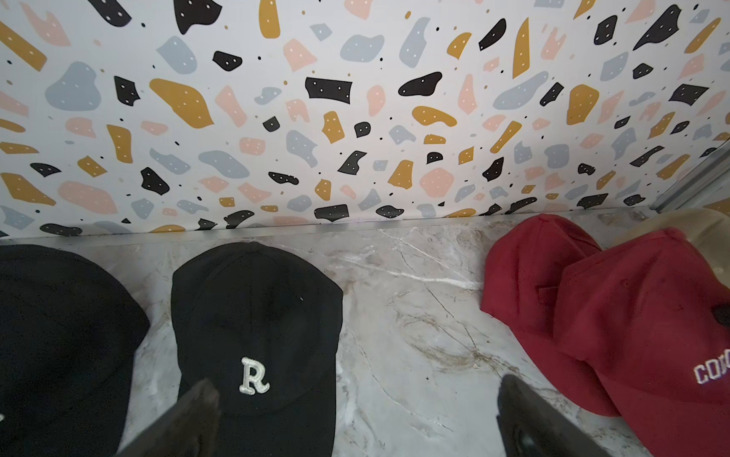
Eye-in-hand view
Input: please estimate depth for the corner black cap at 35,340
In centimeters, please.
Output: 23.7cm.
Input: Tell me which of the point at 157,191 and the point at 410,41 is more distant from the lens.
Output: The point at 157,191.
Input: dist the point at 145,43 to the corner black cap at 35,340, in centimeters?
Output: 26.9cm.
